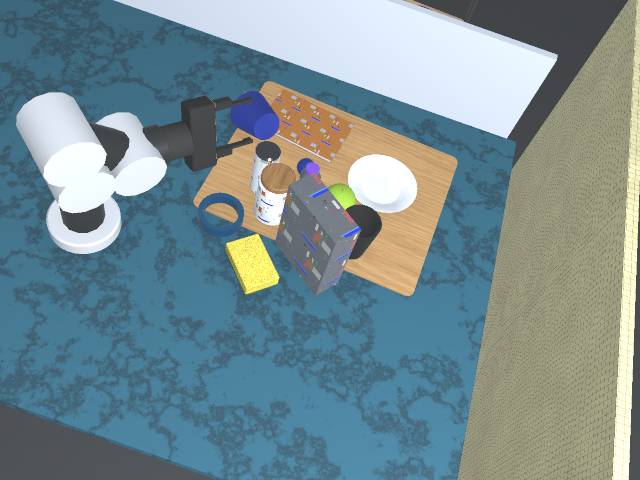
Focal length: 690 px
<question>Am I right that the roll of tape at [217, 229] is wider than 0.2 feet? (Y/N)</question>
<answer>Y.</answer>
